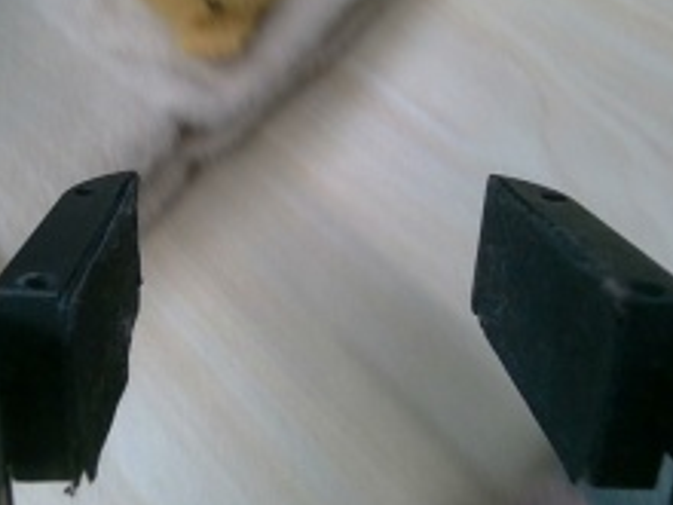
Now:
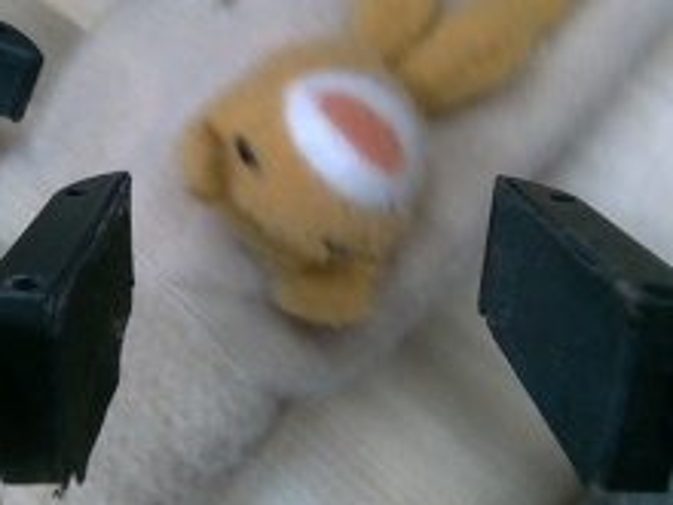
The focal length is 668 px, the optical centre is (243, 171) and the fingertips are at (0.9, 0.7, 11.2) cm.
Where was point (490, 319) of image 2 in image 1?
[483, 318]
